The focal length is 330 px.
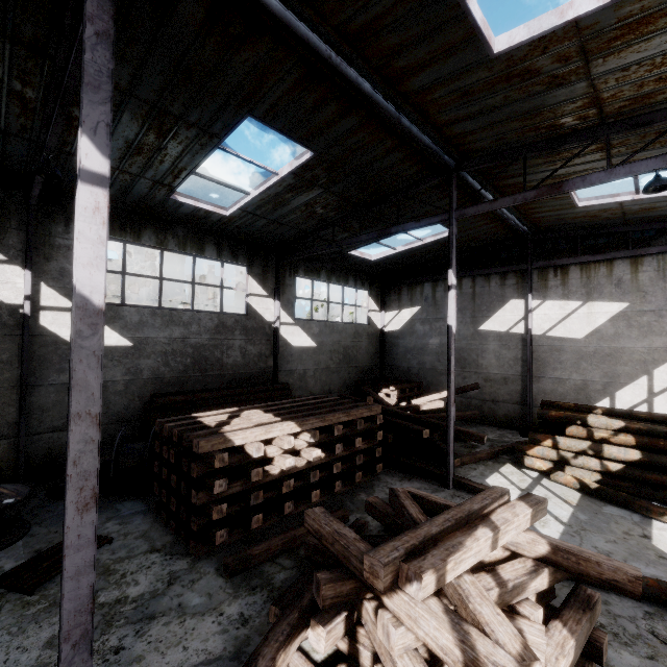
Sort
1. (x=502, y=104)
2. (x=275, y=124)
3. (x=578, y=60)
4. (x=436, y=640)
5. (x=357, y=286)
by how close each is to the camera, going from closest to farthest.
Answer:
(x=436, y=640) < (x=578, y=60) < (x=502, y=104) < (x=275, y=124) < (x=357, y=286)

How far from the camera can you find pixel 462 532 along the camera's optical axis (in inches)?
138

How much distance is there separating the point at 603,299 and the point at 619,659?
1245cm

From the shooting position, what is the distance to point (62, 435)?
935 centimetres

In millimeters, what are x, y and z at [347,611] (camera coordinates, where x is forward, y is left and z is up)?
(3586, -151, -2986)

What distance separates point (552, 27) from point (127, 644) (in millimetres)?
10084

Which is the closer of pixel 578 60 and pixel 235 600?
pixel 235 600

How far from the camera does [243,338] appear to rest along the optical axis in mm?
13453

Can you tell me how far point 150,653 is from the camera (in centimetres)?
406

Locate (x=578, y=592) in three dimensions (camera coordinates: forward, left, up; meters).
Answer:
(3.99, -2.94, -3.10)

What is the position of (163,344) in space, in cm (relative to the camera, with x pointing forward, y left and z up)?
(1127, 576, -37)

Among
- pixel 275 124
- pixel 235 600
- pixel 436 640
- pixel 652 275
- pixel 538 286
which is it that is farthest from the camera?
pixel 538 286

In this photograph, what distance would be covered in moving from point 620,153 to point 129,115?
10.9 meters

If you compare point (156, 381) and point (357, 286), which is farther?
point (357, 286)

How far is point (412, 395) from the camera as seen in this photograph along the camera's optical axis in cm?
1703

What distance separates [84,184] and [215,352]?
986 centimetres

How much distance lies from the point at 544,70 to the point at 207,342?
1167 cm

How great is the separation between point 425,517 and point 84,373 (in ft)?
13.6

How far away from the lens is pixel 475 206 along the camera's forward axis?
339 inches

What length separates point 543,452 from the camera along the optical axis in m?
9.88

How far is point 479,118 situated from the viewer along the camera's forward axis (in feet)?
23.1

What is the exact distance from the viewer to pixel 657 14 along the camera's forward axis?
4480 millimetres

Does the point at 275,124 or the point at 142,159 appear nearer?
the point at 275,124
